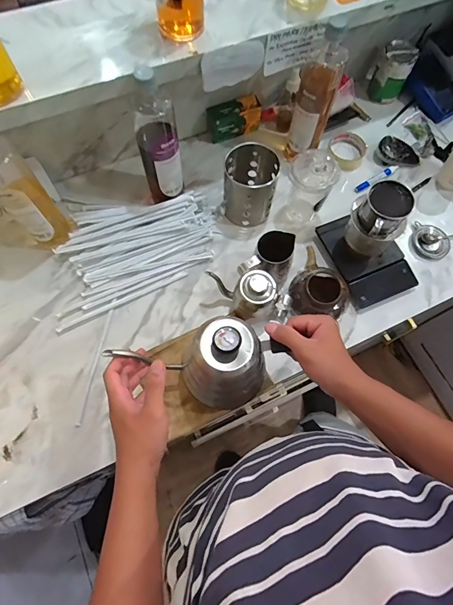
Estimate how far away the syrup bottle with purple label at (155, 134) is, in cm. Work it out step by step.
Edges: (144, 64), (164, 201)
Actual span ≈ 23.8 cm
Apparent span = √((164 − 144)² + (201 − 64)²) = 138 px
Focal length ≈ 360 px
Depth = focal length × actual span ÷ apparent span = 360 × 23.8 ÷ 138 = 62.1 cm
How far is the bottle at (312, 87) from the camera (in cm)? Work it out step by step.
Edges: (336, 17), (289, 159)
Actual span ≈ 28.2 cm
Apparent span = √((336 − 289)² + (159 − 17)²) = 150 px
Depth = focal length × actual span ÷ apparent span = 360 × 28.2 ÷ 150 = 67.7 cm
